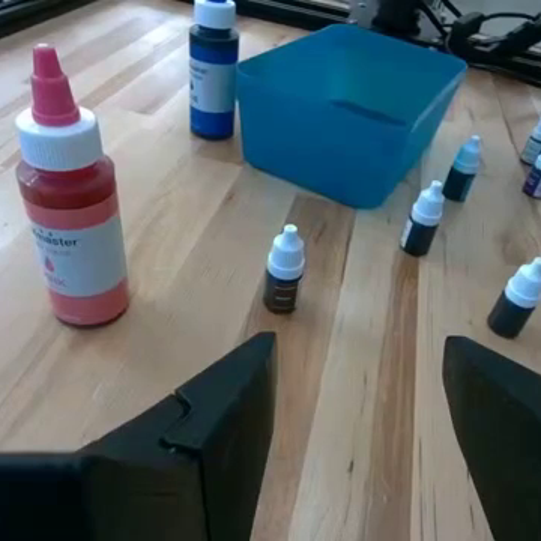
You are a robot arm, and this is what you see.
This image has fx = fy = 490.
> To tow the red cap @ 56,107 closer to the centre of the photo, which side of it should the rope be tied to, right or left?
right
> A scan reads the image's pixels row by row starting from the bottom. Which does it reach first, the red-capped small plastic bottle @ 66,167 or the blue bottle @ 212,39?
the red-capped small plastic bottle
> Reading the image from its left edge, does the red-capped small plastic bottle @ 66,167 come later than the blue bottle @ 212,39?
no
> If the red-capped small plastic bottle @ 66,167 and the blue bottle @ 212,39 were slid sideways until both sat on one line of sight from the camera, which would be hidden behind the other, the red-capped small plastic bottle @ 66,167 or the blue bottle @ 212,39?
the blue bottle
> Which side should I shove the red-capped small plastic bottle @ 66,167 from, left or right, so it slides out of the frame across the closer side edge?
right
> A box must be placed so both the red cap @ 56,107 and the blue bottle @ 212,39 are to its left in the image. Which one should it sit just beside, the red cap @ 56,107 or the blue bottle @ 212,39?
the blue bottle
